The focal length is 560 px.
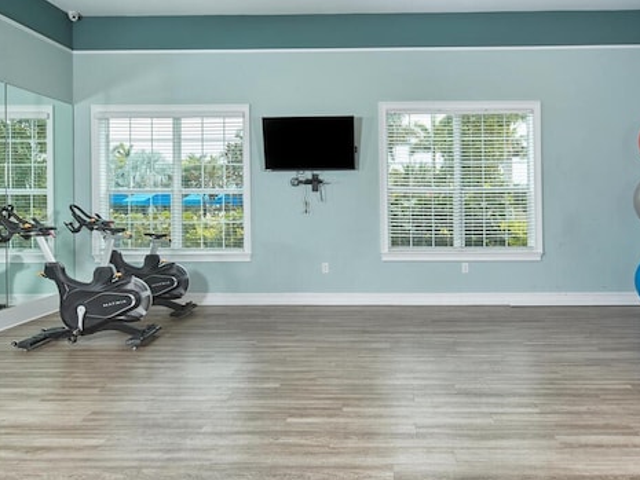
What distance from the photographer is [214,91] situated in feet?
22.2

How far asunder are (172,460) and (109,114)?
528 centimetres

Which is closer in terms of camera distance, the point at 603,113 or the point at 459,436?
the point at 459,436

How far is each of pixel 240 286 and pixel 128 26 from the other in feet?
11.2

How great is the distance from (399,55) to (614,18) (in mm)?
2550

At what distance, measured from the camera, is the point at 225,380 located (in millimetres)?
3831

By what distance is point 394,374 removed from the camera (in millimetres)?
3913

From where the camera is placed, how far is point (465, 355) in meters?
4.40

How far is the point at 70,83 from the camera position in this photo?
6.82 meters

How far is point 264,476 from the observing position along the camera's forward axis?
2.41 meters

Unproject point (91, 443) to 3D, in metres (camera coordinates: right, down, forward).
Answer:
(-1.13, 1.01, 2.80)

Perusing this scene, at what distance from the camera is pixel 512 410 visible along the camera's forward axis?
3160mm

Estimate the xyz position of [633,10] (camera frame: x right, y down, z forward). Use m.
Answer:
(3.67, -2.69, 6.44)

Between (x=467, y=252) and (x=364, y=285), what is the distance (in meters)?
1.30

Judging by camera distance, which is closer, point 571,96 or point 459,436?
point 459,436

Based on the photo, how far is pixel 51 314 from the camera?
635cm

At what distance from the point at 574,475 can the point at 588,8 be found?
5859 millimetres

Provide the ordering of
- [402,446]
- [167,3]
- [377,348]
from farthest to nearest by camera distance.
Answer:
[167,3] → [377,348] → [402,446]

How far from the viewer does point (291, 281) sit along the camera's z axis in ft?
22.2

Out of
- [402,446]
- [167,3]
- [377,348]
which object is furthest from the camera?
[167,3]

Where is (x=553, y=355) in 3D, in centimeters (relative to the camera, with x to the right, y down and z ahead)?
(185, 91, 436)

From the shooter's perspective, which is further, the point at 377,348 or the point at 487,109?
the point at 487,109

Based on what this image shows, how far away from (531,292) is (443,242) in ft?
3.92
